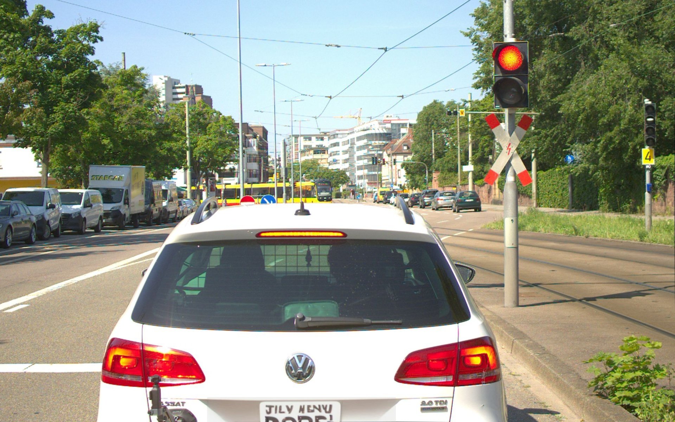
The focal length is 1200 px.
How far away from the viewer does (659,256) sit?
947 inches

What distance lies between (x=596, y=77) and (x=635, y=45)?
4465mm

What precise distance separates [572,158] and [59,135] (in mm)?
24788

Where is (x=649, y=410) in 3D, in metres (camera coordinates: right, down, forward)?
(1.95, 1.26, 7.48)

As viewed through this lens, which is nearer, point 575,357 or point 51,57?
point 575,357

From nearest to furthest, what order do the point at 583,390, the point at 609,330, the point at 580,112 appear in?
1. the point at 583,390
2. the point at 609,330
3. the point at 580,112

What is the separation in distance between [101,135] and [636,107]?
29.1 meters

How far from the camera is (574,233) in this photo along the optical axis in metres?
34.6

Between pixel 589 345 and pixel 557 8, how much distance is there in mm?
46963

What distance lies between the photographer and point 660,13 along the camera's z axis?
57.6 meters

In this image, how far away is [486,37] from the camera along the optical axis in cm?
6291

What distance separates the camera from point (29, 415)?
26.6 ft

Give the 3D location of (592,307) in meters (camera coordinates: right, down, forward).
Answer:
(2.98, 1.15, 13.95)

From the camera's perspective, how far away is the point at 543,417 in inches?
316

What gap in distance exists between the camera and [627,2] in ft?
182

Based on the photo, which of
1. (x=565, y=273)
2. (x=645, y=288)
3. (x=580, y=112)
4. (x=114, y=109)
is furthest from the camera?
(x=114, y=109)

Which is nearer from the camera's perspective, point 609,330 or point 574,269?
point 609,330

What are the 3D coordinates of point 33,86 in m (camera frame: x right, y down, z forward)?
(-11.74, -4.65, 46.82)

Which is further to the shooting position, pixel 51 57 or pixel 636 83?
pixel 51 57

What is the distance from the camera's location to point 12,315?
48.9ft

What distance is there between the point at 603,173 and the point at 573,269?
37.8 metres

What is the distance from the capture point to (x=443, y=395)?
174 inches

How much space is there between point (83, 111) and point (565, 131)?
23223mm
